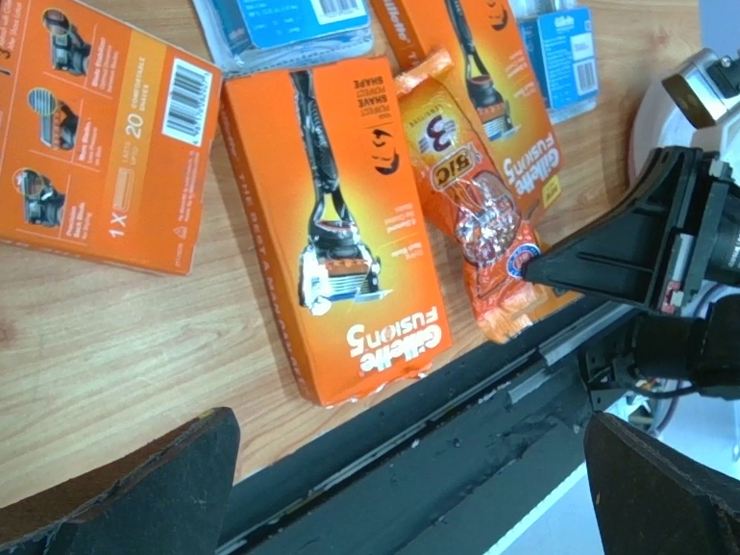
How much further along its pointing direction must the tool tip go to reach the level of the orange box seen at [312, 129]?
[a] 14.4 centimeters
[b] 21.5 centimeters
[b]
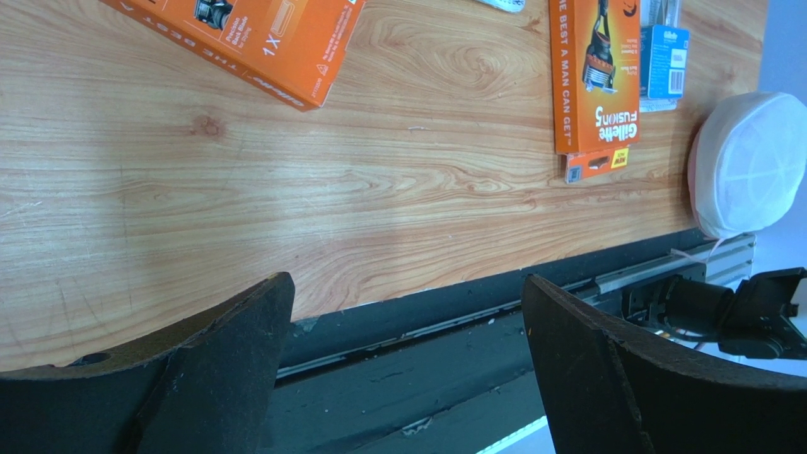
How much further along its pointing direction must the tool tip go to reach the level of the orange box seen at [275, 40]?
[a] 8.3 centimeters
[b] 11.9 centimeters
[b]
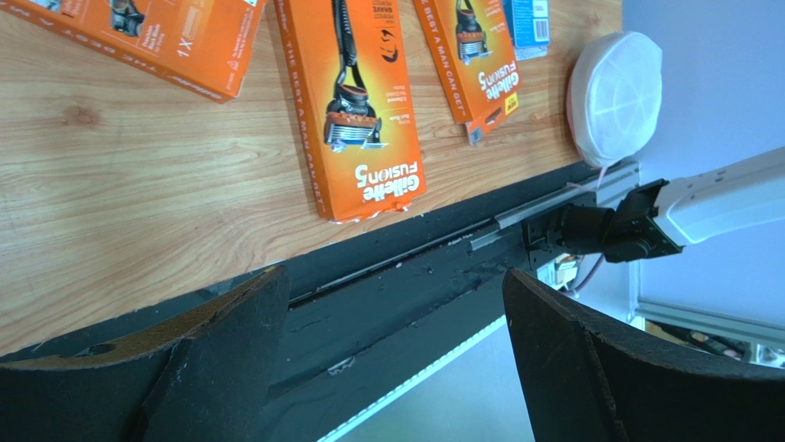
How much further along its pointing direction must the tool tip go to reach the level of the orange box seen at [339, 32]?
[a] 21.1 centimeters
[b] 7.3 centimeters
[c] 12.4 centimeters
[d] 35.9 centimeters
[a]
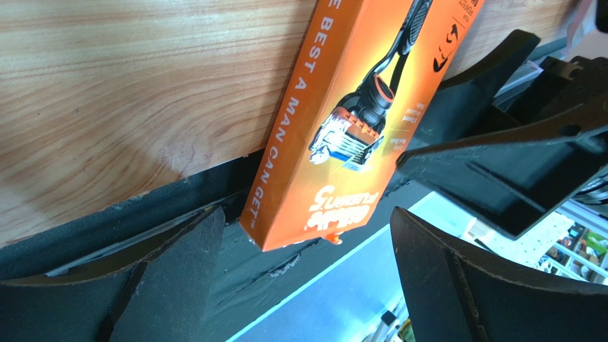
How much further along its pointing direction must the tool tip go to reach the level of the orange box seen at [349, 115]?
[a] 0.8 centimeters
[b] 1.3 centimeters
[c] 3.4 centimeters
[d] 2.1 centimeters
[c]
